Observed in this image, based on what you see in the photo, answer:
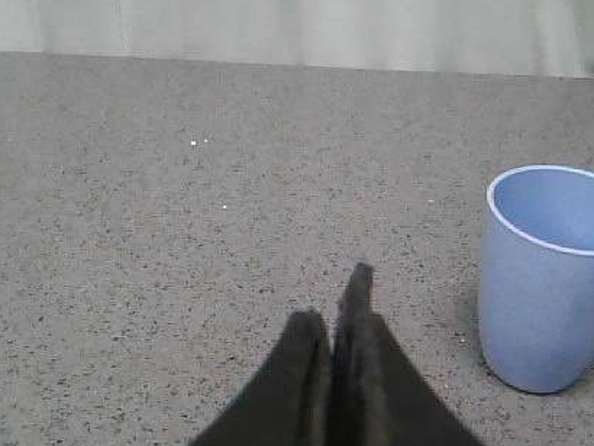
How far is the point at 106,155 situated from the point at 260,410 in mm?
530

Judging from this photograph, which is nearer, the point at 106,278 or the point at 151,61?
the point at 106,278

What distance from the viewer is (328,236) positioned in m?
0.498

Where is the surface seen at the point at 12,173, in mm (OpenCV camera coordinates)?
(-218, -39, 564)

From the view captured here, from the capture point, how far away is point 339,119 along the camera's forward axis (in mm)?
648

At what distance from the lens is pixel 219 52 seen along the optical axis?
752 millimetres

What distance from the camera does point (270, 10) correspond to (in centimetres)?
72.3

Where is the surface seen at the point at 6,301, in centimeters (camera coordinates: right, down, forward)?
(-17.3, 4.7, 44.2)

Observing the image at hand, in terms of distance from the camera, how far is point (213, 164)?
0.579 metres

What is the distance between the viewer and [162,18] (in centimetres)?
73.3

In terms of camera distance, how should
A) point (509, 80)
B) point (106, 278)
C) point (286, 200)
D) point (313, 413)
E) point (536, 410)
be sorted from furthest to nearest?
point (509, 80)
point (286, 200)
point (106, 278)
point (536, 410)
point (313, 413)

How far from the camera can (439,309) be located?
43.7cm

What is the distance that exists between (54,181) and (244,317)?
216 millimetres

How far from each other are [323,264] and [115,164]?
0.207 m

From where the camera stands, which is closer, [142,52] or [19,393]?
[19,393]

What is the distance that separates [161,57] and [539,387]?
1.768 feet

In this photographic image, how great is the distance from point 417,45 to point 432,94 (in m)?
0.073

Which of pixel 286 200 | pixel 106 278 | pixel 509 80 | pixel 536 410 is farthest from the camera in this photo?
pixel 509 80

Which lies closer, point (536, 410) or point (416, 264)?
point (536, 410)

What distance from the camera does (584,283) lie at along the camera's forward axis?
317 millimetres

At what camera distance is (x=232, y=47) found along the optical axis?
0.747 metres

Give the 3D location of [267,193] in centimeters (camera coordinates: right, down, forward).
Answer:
(-2.3, -2.3, 54.3)

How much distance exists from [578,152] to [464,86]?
155 millimetres
